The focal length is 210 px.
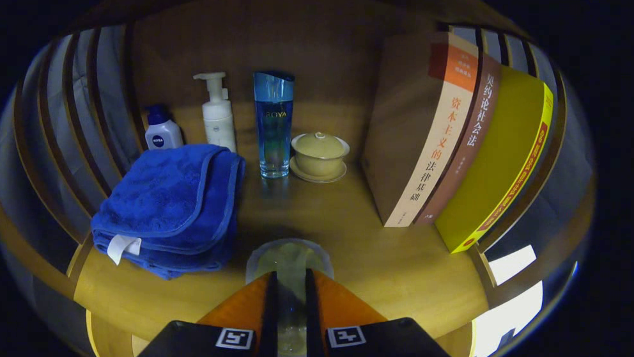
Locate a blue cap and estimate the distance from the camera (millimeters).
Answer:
(158, 114), 258 millimeters

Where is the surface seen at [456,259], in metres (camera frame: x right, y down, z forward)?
(0.207, 0.125, 0.230)

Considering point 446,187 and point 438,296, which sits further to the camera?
point 446,187

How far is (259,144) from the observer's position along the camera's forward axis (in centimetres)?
30.9

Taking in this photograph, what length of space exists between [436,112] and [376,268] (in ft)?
0.670

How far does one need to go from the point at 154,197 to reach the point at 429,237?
357 mm

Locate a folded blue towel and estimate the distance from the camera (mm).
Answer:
(168, 206), 171 mm

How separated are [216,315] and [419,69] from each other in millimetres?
293

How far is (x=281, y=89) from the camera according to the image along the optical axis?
0.802 ft

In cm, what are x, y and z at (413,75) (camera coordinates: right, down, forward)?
(11.8, -13.9, 19.8)

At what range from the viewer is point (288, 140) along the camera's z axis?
316mm

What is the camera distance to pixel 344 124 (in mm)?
360

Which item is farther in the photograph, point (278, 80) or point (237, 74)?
point (237, 74)

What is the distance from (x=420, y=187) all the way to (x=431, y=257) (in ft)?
0.363

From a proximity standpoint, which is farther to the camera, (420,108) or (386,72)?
(386,72)

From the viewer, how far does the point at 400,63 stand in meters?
0.222

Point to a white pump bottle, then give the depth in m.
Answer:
(218, 116), 0.280 m

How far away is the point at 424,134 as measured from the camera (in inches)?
7.64

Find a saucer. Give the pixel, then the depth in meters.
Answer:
(318,179), 0.324 meters

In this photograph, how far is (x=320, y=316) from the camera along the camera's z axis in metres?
0.076

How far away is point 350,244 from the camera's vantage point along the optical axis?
0.805 ft

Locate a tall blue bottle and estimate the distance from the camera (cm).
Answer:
[274,125], 27.9 cm

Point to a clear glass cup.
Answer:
(289,267)
